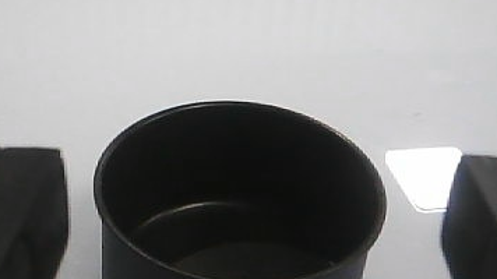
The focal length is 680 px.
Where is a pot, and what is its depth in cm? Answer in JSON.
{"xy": [242, 209], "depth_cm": 50.0}
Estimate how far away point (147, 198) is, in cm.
47.6
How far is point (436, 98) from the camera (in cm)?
68.2
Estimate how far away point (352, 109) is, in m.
0.649
